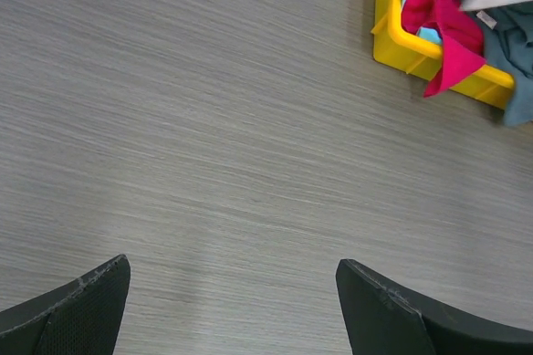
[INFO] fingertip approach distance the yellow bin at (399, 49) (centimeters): 38.3
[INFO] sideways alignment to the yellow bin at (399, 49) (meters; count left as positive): -0.208
